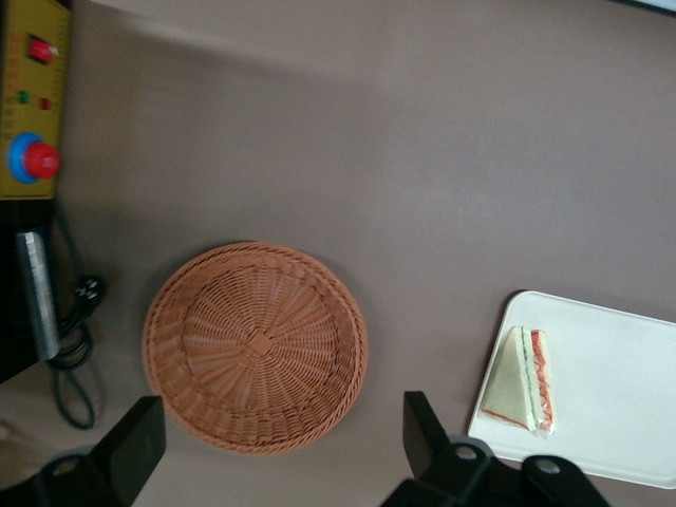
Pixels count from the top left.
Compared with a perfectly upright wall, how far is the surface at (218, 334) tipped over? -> approximately 89°
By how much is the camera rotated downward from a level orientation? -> approximately 81°
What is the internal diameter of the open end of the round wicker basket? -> approximately 273 mm
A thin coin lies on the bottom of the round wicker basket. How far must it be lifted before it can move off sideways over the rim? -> approximately 39 mm
